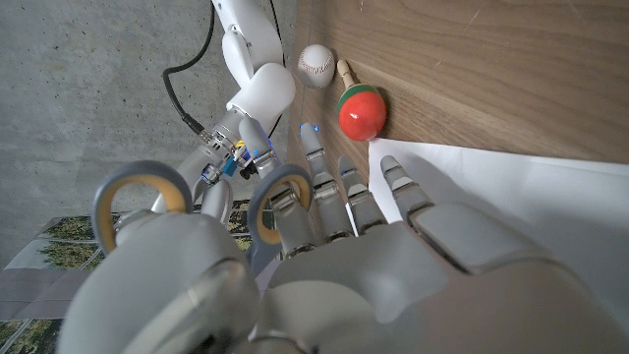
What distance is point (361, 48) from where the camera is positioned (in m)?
0.321

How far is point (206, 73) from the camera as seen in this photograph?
0.763 m

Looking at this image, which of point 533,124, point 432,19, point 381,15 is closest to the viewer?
point 533,124

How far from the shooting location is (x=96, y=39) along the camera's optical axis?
654mm

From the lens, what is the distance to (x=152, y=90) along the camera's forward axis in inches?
29.70

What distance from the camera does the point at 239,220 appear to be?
91.4 centimetres

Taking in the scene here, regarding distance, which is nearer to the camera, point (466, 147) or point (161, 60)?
point (466, 147)

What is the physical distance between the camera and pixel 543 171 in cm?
11.9

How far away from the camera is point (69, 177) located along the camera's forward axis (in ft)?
2.751

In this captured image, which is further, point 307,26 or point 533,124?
point 307,26

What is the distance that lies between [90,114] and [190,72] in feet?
1.202

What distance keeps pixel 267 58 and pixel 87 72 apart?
0.721 m

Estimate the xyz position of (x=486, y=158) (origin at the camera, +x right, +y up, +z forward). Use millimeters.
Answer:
(121, 15, 150)

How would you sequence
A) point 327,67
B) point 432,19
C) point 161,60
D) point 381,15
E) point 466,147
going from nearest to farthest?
1. point 466,147
2. point 432,19
3. point 381,15
4. point 327,67
5. point 161,60

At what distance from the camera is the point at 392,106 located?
25.5 centimetres

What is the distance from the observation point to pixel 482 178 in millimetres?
154

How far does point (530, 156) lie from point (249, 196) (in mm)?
1024

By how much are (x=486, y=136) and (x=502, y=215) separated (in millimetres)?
51

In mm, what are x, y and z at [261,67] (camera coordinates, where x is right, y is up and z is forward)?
(-78, 172, 356)

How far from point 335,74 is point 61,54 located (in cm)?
84.2

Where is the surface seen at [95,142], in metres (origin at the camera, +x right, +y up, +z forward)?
(-0.780, 0.135, 0.798)

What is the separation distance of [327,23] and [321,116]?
171 mm

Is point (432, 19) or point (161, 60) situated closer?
point (432, 19)
